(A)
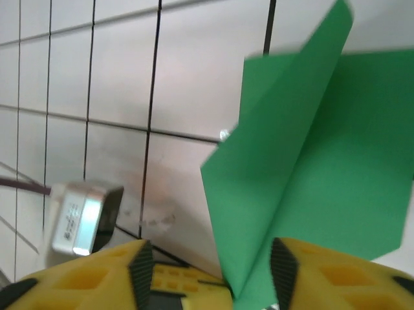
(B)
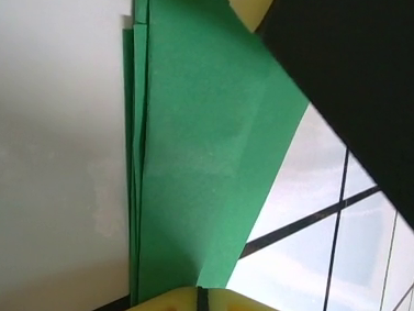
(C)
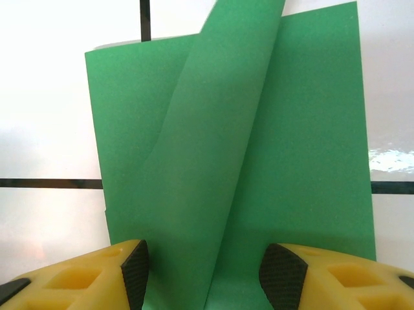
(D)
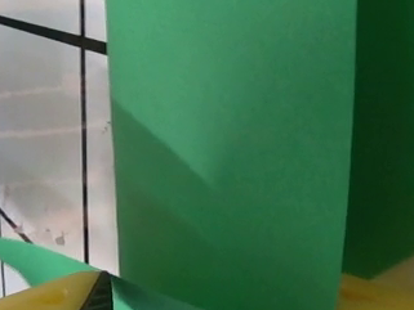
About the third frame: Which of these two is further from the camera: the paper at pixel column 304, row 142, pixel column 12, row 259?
pixel column 12, row 259
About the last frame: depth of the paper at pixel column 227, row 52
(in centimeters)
7.7
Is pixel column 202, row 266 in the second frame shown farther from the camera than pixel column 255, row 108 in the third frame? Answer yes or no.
Yes
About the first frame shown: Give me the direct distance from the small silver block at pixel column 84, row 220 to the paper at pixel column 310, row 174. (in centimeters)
13.2
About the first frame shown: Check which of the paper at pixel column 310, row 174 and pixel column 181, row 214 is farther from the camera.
pixel column 181, row 214
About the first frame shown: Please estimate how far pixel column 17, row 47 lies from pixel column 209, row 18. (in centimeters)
36.2
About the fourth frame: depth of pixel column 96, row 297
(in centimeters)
8.7
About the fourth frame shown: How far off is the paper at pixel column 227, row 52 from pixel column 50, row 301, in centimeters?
4.7
